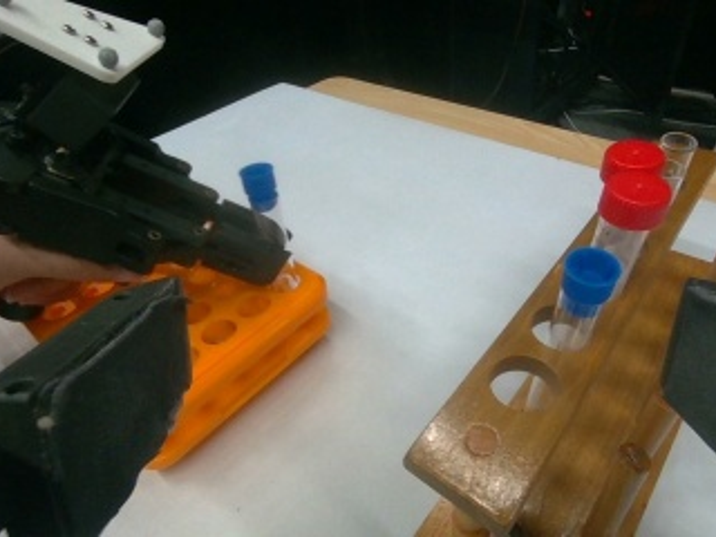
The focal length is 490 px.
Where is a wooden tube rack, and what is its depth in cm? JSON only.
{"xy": [542, 468], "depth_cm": 14.2}
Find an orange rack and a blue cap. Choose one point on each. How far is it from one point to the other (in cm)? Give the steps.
Orange rack: pixel (256, 325), depth: about 24.4 cm
Blue cap: pixel (591, 265), depth: about 15.1 cm
Gap in the image plane: about 13.0 cm
Depth gap = 24.4 - 15.1 = 9.3 cm
Straight-line distance = sqrt(gap in the image plane^2 + depth gap^2) = sqrt(13.0^2 + 9.3^2) = 16.0 cm
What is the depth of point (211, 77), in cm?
121.8
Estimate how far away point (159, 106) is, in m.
1.12
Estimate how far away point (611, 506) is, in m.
0.16
